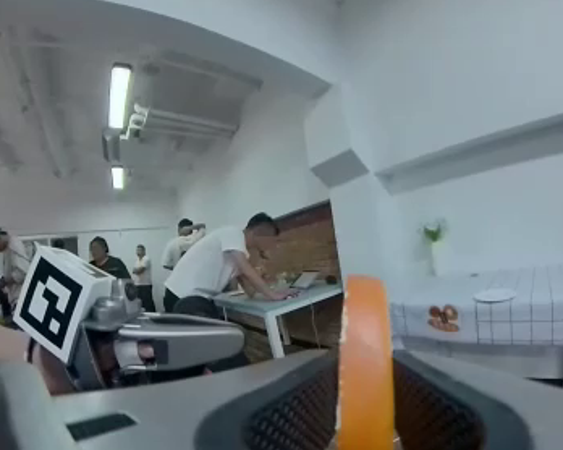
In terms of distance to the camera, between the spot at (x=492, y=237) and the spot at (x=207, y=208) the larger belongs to the spot at (x=207, y=208).
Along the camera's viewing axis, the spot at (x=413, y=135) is 1.2 m out.
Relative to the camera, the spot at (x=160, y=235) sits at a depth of 6.0 m.
